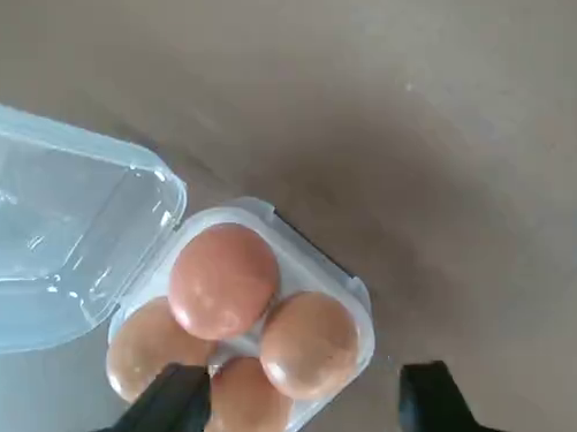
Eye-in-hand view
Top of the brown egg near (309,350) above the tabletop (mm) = 57
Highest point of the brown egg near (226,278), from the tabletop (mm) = 61
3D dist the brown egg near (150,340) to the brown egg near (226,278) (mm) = 47
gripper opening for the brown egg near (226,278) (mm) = 46
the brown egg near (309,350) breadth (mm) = 40
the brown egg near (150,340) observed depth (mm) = 188
